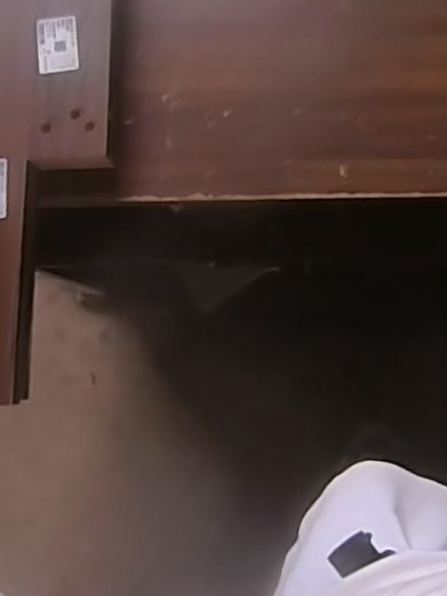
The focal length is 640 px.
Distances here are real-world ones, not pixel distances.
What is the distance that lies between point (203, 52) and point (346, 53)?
0.152 metres

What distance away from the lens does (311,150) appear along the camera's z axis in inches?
24.85

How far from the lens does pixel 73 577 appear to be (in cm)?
154.4

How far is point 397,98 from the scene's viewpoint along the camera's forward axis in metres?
0.618

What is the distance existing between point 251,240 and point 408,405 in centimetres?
46.8

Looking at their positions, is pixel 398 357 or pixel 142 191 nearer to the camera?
pixel 142 191

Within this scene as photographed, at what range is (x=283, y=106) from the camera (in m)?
0.643

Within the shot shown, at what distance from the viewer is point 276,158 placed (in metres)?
0.640

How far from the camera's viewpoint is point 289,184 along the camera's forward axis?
63.7cm

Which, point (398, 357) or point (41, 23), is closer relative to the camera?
point (41, 23)

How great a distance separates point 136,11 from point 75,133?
0.154 metres

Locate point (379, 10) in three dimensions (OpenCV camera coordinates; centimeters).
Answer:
(16.3, -30.2, 62.5)

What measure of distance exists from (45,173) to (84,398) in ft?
3.199

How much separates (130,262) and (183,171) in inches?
28.26

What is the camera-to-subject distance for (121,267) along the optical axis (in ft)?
4.459

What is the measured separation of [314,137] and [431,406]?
0.820 m

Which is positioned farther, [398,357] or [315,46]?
[398,357]

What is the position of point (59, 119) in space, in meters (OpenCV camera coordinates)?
(-0.161, -0.180, 0.641)

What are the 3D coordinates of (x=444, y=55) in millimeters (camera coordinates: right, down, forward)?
(229, -252, 616)

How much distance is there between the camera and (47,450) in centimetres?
155.5

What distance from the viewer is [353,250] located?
1.298 meters
